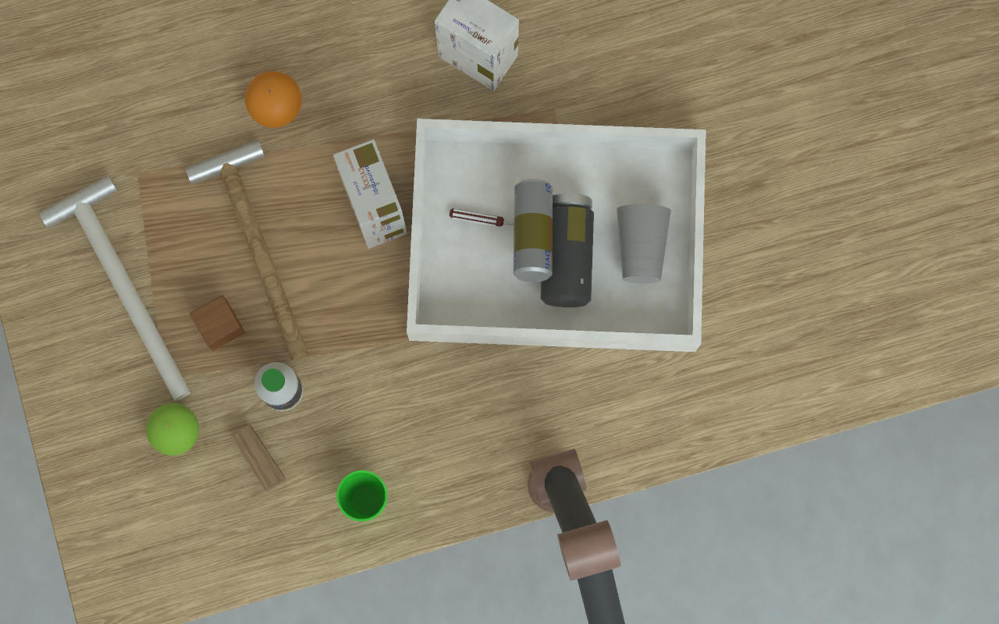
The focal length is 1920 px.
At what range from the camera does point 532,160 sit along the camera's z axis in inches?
107.13

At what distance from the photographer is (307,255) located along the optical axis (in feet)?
8.863

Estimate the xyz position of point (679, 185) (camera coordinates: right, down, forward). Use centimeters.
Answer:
(25.5, -17.9, 271.5)

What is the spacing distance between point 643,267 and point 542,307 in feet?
0.522

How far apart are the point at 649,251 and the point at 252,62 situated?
63.5 centimetres

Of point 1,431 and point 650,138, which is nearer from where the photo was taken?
point 650,138

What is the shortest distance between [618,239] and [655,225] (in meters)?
0.084

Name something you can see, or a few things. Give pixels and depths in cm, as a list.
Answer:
- hammer (117, 274): 267.3 cm
- bottle (279, 386): 255.4 cm

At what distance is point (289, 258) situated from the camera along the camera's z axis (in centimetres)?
270.1

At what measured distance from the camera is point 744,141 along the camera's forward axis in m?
2.731

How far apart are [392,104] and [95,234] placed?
45.7 cm

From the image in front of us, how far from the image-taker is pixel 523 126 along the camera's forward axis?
2.655 meters

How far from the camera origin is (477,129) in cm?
265.9

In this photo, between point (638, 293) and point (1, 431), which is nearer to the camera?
point (638, 293)

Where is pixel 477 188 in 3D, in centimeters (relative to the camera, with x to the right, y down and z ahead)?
(-3.1, -17.5, 271.4)

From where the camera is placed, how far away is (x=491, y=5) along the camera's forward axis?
2.593 m

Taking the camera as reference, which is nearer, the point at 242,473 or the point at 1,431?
the point at 242,473

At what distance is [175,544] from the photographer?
2.636 meters
